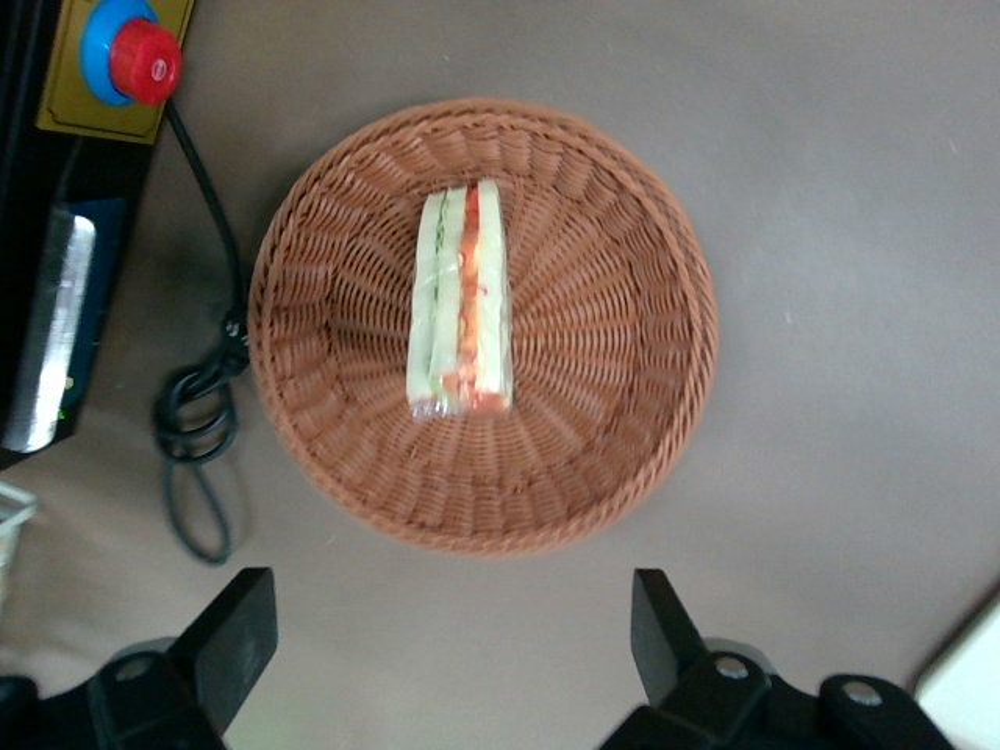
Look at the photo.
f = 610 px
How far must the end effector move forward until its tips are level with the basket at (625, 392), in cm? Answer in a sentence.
Depth-wise, along the approach, the basket at (625, 392) lies in front of the fingers by 26.5 cm.
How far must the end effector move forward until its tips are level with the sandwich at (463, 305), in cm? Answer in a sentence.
Depth-wise, along the approach, the sandwich at (463, 305) lies in front of the fingers by 17.8 cm.
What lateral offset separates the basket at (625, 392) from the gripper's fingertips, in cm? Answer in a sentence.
I need to move sideways to line up with the basket at (625, 392), and the move is 9.9 cm right.
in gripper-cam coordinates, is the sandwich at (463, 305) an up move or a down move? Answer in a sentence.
Pointing the TCP at the sandwich at (463, 305) means moving it in the image up.
